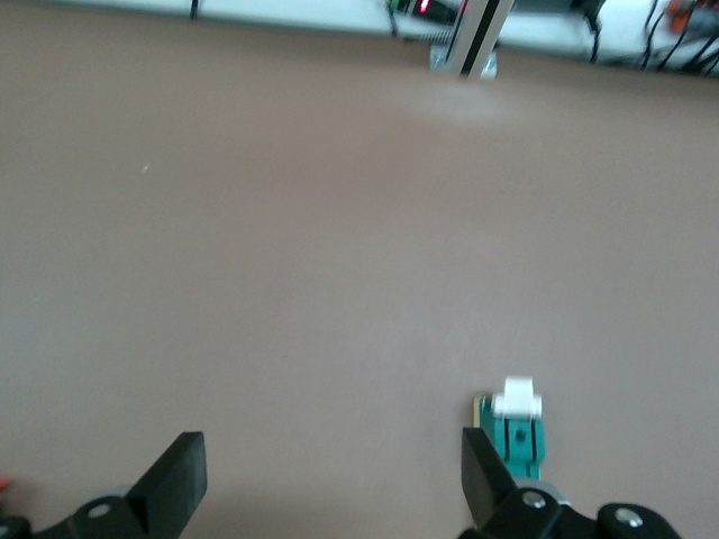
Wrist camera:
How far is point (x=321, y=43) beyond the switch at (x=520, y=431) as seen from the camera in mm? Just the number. 149
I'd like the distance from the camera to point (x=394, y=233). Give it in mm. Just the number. 425
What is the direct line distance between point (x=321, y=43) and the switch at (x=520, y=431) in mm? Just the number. 444
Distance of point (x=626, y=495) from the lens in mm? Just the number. 372
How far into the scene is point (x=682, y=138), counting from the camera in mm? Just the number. 493
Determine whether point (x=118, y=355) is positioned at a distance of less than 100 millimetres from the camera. No
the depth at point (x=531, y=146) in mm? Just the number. 470
